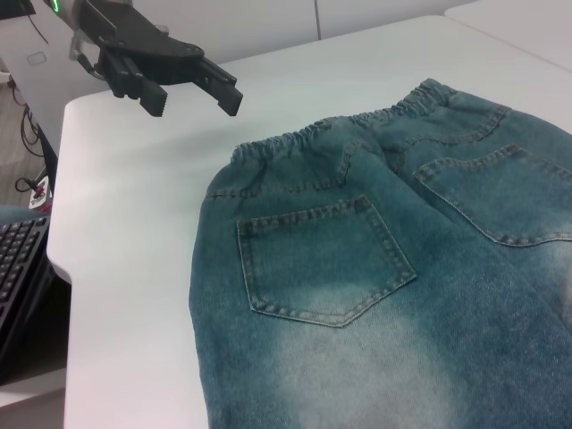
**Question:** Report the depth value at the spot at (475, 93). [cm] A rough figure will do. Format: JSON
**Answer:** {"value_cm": 60}

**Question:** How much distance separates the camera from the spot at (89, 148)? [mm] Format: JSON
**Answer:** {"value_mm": 632}

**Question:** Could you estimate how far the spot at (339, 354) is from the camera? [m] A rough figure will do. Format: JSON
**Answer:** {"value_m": 0.32}

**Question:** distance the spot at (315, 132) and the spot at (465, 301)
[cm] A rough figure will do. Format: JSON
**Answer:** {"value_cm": 25}

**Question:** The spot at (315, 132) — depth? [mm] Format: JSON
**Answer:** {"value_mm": 525}

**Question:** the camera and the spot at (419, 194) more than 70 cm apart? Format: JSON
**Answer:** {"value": false}

